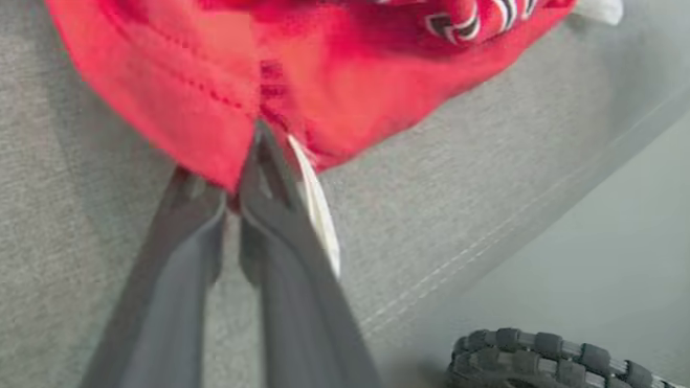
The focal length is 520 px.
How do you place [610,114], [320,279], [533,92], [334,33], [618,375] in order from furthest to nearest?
[618,375], [610,114], [533,92], [334,33], [320,279]

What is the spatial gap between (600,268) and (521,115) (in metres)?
0.680

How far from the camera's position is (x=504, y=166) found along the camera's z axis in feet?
0.809

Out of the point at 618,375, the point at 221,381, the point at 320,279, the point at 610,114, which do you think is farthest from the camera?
the point at 618,375

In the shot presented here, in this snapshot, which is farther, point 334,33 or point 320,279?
point 334,33

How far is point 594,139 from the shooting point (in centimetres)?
30.2

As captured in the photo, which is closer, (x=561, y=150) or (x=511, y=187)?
(x=511, y=187)

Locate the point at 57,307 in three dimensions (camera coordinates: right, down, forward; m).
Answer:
(-0.071, 0.030, 0.121)

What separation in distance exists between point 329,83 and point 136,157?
67 millimetres

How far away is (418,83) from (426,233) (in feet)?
0.189

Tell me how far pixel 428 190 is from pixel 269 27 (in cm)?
9.2

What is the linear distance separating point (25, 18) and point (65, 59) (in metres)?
0.016

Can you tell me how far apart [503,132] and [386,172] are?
2.99 inches

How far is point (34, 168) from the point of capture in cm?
11.8

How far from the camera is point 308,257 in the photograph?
77 millimetres

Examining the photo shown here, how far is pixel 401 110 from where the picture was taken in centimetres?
18.5

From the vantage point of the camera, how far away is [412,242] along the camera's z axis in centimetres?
20.5

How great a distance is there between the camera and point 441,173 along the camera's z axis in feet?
0.716

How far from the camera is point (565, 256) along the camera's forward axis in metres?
0.820

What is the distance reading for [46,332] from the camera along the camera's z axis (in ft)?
0.390

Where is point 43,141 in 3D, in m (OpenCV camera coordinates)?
(-0.078, -0.012, 0.120)

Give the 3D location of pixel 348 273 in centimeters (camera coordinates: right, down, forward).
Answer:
(0.0, 2.6, 18.4)

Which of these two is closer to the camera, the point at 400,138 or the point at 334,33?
the point at 334,33
